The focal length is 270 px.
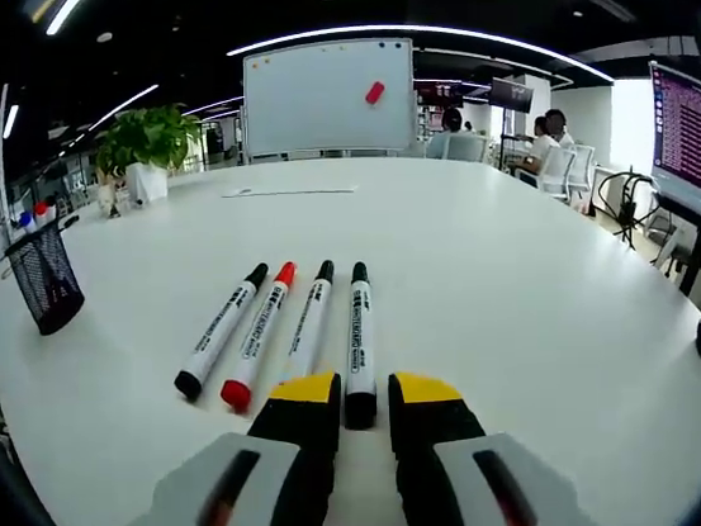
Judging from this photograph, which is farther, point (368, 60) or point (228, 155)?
point (228, 155)

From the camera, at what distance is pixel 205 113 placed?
4.713 meters

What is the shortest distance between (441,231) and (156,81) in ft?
18.444

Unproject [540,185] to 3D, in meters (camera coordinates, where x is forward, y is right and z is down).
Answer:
(2.069, 1.877, -0.748)

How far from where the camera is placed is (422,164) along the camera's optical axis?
796 mm

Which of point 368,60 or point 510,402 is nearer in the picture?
point 510,402

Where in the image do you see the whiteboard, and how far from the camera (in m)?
(327,96), 1.134 m

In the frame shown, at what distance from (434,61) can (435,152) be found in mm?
4114

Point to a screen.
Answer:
[697, 136]

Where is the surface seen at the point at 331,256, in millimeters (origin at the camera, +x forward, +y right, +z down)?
(254, -18, -6)

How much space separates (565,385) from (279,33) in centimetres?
459.1

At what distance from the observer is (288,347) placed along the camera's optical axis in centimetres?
15.1

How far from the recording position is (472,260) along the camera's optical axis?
234 millimetres

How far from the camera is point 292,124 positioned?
122.9 centimetres

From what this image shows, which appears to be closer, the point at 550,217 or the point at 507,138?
the point at 550,217

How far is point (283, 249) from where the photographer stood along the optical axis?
0.903 feet

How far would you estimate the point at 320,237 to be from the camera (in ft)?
0.976

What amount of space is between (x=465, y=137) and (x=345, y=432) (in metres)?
2.449

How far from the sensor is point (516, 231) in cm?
29.2
